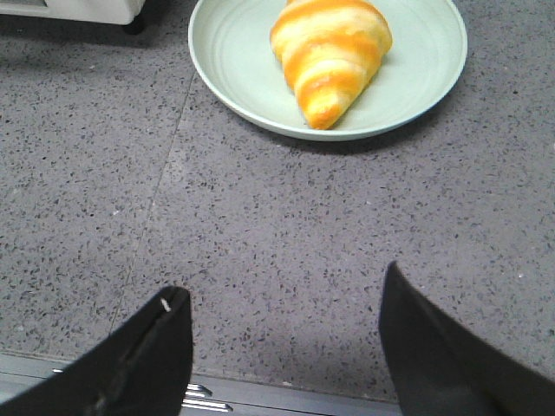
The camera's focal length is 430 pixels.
horizontal and vertical TCP correction for the pale green plate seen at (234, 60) ... Left by 1.4 inches, up by 2.2 inches.
the bread alignment move from the tool axis ... Right by 1.2 inches, up by 2.6 inches.
fingers to the bread forward along the tool axis ... 7.7 inches.
